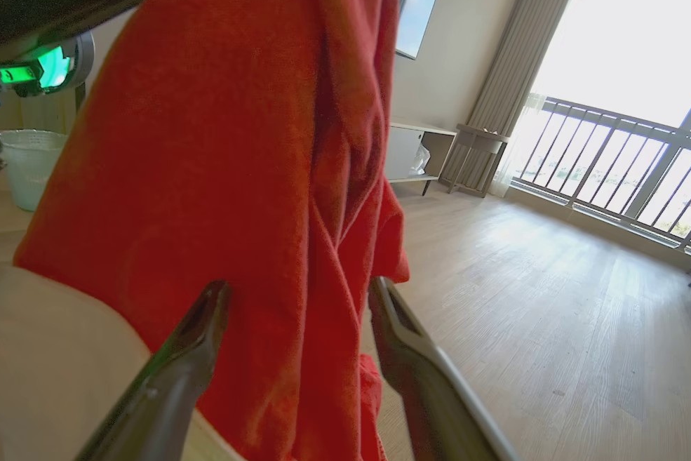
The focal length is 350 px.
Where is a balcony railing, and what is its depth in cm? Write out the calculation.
Position in the image: (631, 168)
Edges: (617, 220), (644, 120)
Size in pixels = √((644 − 617)² + (220 − 120)²) = 104 px
True size ≈ 79.4 cm
Depth = focal length × true size / size in pixels = 350 × 79.4 / 104 = 267.2 cm
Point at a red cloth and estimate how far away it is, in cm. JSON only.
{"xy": [219, 184], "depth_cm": 10.2}
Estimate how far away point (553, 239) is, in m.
2.318
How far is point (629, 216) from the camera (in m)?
2.723
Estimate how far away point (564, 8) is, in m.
2.569
